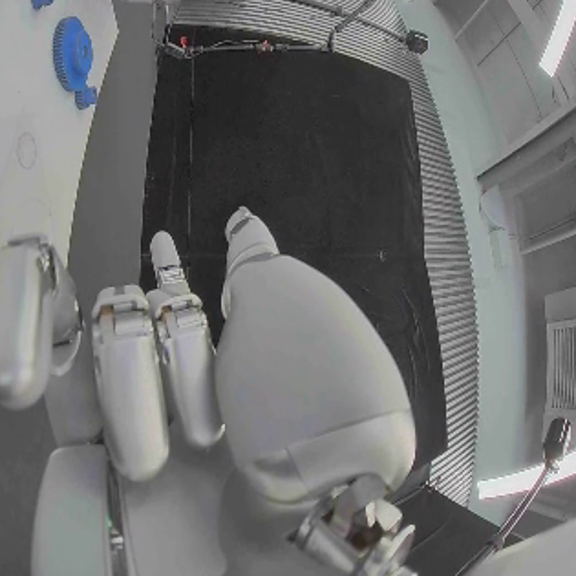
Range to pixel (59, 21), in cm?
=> 10.0 cm
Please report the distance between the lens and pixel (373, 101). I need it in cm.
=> 109.2 cm
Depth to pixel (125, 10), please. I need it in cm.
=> 23.3 cm
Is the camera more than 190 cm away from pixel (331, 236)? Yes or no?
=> No
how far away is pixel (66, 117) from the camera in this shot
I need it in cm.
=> 15.0 cm
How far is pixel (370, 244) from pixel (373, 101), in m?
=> 0.599 m
